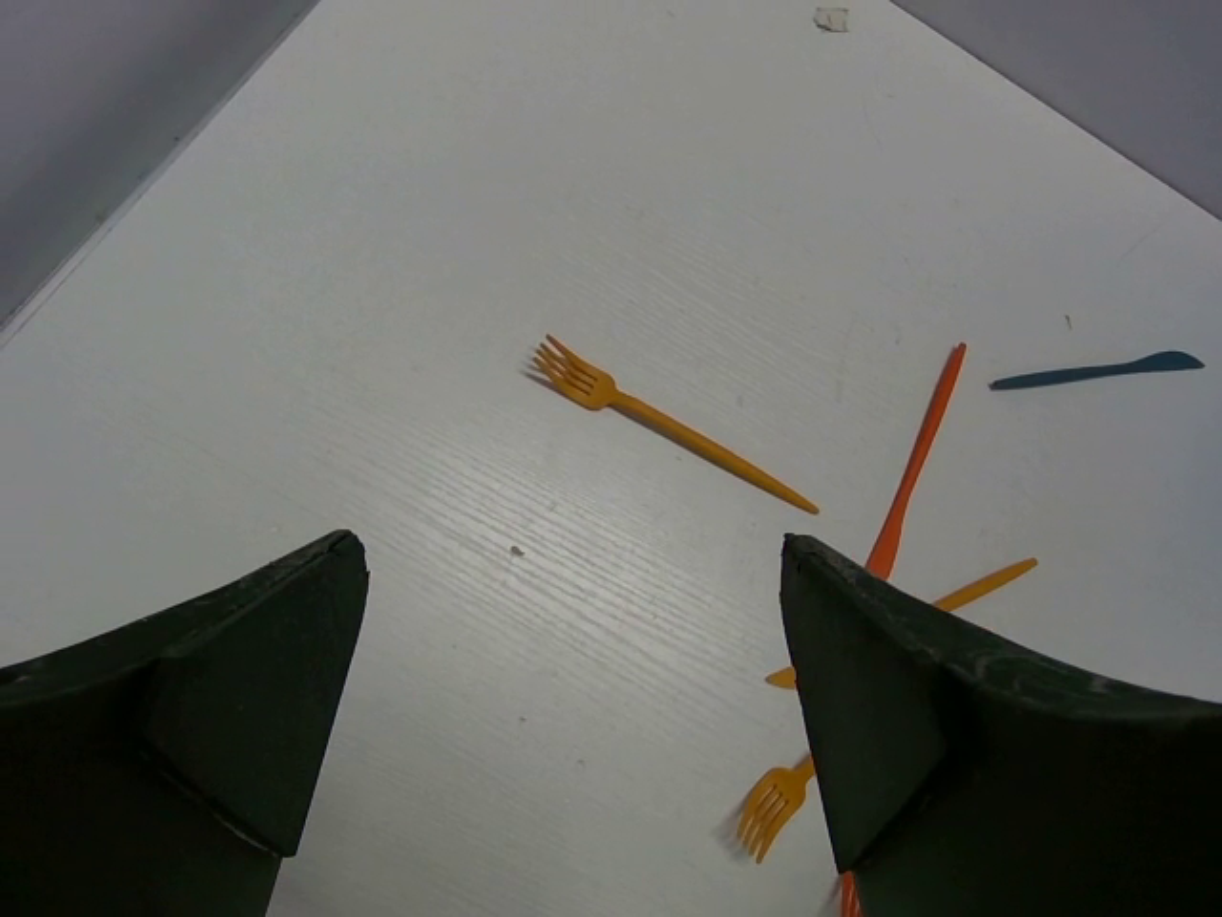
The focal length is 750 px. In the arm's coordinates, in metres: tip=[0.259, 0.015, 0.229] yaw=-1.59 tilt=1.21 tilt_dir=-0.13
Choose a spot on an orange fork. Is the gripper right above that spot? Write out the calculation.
Orange fork: pixel (669, 421)
Going straight down, the gripper lands at: (455, 640)
Gap right in the picture ≈ 0.107 m
Gap up in the picture ≈ 0.118 m
Picture right, in the arm's axes = (cos(yaw), sin(yaw)) = (cos(-1.59), sin(-1.59)) = (-0.019, -1.000)
Picture up, in the arm's axes = (-sin(yaw), cos(yaw)) = (1.000, -0.019)
Move = gap right × picture right + gap up × picture up = 0.107 × (-0.019, -1.000) + 0.118 × (1.000, -0.019) = (0.116, -0.109) m
Target = tip + move = (0.259, 0.015) + (0.116, -0.109) = (0.375, -0.094) m
Length of the move = √(0.116² + (-0.109)²) = 0.159 m
Lined up (within 0.02 m)? 0.159 ≥ 0.02, so no
